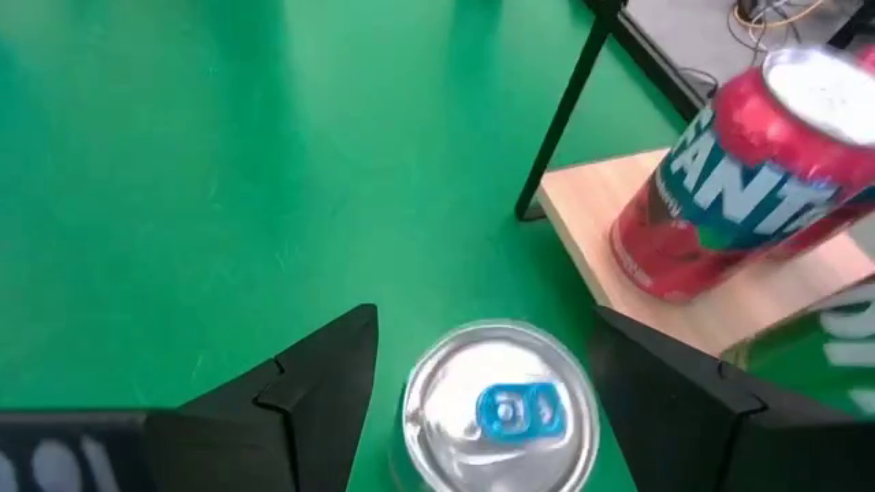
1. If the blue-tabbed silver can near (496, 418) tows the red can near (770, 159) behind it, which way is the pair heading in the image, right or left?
Left.
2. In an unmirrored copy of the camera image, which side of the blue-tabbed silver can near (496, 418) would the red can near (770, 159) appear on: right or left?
Right.
